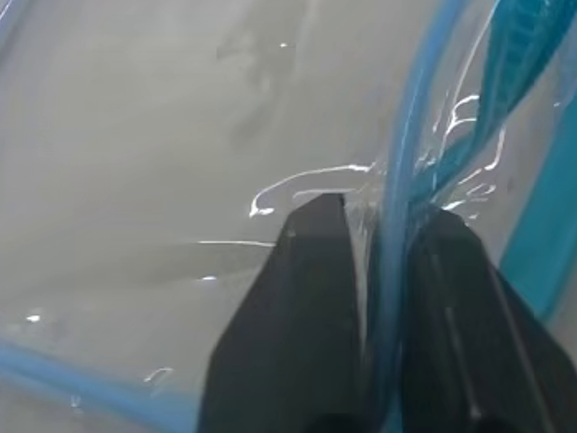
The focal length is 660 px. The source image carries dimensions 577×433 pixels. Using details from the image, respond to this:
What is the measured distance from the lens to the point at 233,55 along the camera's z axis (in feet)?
0.514

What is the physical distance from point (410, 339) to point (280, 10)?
0.110 meters

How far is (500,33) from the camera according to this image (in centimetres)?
9.3

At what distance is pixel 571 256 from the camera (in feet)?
0.348

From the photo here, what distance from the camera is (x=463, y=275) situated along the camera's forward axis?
2.79 inches

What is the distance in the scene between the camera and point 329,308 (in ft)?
0.221

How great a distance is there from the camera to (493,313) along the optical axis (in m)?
0.067

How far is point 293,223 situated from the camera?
79 mm

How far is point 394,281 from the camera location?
7.7cm

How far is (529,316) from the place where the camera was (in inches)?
2.71

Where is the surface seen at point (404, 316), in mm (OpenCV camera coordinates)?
(13, 11, 75)

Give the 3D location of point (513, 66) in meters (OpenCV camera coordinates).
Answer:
(0.034, -0.022, 0.095)

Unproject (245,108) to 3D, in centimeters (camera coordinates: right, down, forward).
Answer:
(-1.0, -2.5, 14.7)
